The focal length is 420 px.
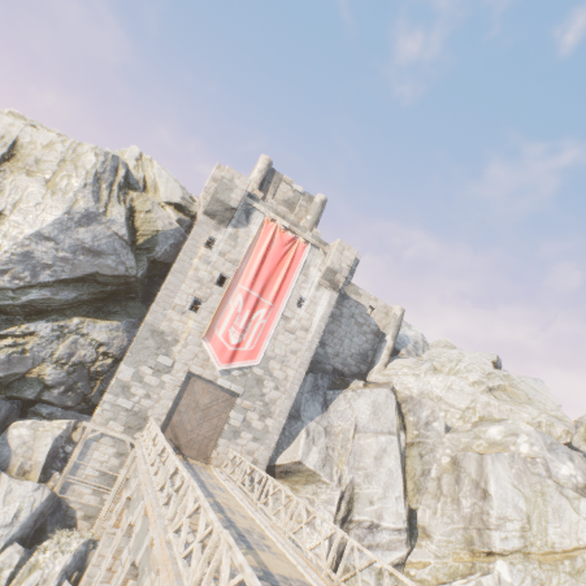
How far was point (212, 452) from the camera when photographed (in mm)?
21222

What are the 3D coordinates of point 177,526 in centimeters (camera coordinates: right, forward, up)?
(-230, 795, -469)

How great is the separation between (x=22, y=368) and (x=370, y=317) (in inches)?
814

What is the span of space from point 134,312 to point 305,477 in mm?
13027

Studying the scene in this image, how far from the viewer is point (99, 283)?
21.9 meters

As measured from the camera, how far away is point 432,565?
19.2m

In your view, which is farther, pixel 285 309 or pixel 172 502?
pixel 285 309

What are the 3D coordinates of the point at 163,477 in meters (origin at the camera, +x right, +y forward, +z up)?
(-3.55, 11.09, -5.09)

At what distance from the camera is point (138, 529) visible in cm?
1172

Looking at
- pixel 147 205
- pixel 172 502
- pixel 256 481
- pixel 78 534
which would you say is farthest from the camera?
pixel 147 205

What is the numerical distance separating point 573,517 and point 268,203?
2257 centimetres

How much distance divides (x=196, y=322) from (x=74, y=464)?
337 inches

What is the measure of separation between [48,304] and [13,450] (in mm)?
6635

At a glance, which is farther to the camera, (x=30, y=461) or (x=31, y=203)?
(x=31, y=203)

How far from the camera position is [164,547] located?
25.6 feet

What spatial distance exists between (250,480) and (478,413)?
49.4ft

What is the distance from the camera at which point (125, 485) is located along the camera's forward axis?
1879 cm

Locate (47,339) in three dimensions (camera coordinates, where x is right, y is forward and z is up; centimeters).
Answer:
(-1138, 1983, -229)

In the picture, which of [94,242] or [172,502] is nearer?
[172,502]

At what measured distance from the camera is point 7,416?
19149 millimetres

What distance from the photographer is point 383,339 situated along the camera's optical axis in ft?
96.0

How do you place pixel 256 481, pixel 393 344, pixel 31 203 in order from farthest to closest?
pixel 393 344 → pixel 31 203 → pixel 256 481

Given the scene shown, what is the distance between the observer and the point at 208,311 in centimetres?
2221
